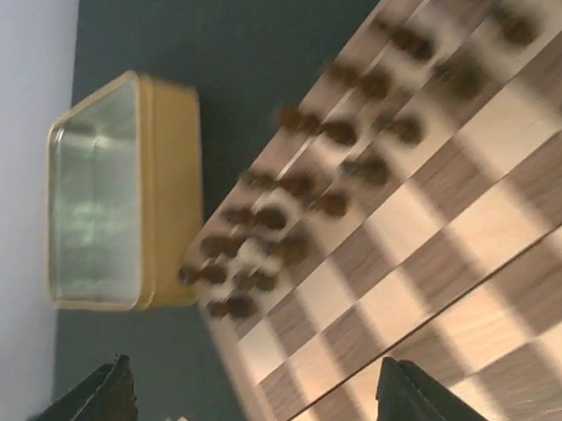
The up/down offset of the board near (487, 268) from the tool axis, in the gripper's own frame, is 4 cm down.
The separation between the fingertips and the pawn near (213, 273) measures 23 cm.
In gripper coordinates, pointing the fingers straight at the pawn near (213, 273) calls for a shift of 3 cm left and 10 cm down.
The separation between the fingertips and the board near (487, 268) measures 15 cm.
